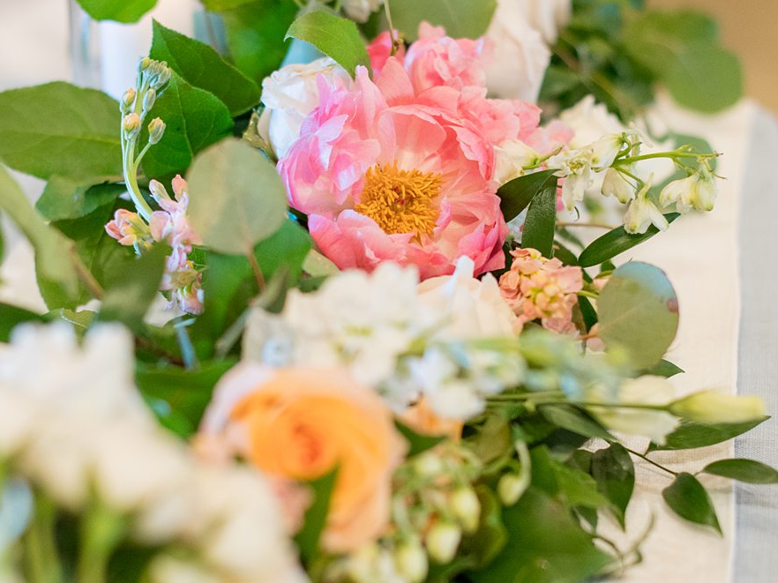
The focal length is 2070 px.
hey which is further back, the pink peony at pixel (401, 167) or the peach rose at pixel (313, 440)
A: the peach rose
B: the pink peony
B
Tell me how long the peach rose at pixel (313, 440) is, end to end.
A: 3.5 cm
B: 7.2 cm
B
gripper aperture needed for the pink peony at pixel (401, 167)?
A: 10.6 cm
B: 2.4 cm
C: 5.0 cm
A
I'd like the distance from the camera to the lit candle at pixel (141, 32).
A: 119.4 cm
B: 253.2 cm
A
